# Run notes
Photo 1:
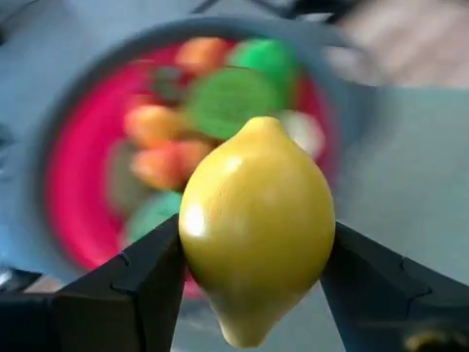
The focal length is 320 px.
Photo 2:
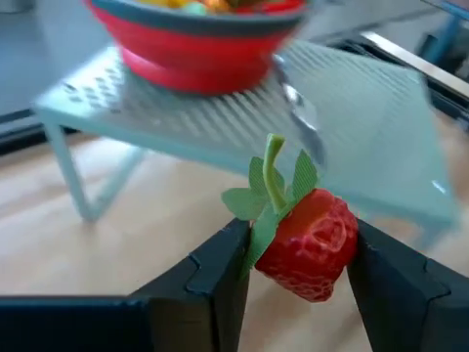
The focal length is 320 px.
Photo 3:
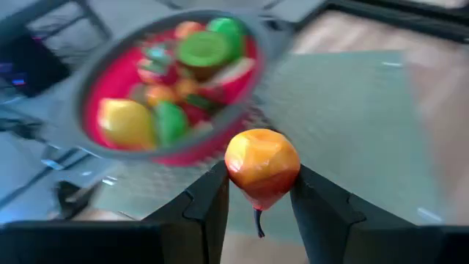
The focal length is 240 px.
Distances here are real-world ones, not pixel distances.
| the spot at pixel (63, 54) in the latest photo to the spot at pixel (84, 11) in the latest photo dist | 19.9 inches |
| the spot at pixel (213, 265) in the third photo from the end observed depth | 3.1 inches |
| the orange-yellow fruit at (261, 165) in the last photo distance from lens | 3.4 inches |
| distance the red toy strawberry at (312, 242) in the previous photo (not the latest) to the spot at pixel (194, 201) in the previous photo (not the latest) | 12.3 inches |
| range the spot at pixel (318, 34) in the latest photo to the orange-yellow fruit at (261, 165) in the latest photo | 22.5 inches |
